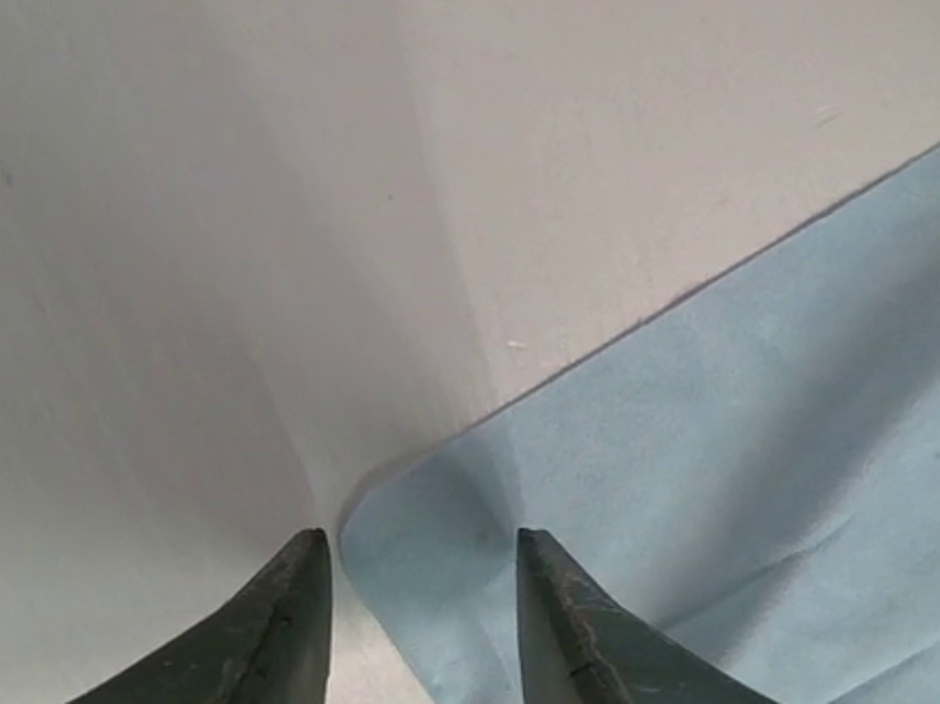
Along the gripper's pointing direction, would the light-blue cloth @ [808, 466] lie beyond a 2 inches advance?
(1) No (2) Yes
1

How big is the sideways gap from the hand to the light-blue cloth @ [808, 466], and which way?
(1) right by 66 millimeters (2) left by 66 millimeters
1

